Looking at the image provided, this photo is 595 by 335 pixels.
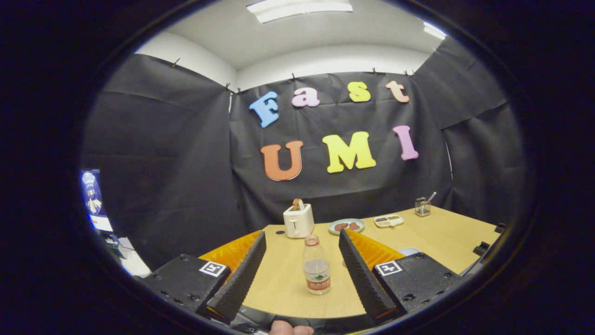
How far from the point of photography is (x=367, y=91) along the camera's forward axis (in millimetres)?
1054

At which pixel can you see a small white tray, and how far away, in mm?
[388,220], 706 mm

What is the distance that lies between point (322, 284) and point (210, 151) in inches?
43.69

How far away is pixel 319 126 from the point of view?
108.1 centimetres

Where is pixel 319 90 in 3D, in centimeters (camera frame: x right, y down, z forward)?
(15.0, -81.2, 112.2)

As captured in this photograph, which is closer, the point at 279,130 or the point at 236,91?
the point at 279,130

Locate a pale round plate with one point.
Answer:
(346, 226)

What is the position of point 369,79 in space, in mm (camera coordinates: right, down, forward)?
(646, -1023, 1065)

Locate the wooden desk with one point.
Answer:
(446, 237)

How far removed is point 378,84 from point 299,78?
2.480 ft

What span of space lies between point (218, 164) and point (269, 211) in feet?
1.804

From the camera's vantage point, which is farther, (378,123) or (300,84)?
(300,84)

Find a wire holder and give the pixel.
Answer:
(422,206)

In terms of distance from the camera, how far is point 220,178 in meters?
0.994

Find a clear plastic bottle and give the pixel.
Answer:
[316, 265]

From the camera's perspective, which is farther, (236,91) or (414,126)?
(236,91)

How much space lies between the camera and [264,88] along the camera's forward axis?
1220 millimetres

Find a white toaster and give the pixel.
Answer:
(298, 221)

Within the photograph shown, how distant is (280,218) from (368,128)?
3.300 feet

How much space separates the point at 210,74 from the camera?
4.492ft

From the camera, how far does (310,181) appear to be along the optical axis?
40.69 inches

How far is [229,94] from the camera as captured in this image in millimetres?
1201

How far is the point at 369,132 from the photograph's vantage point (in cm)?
102.3
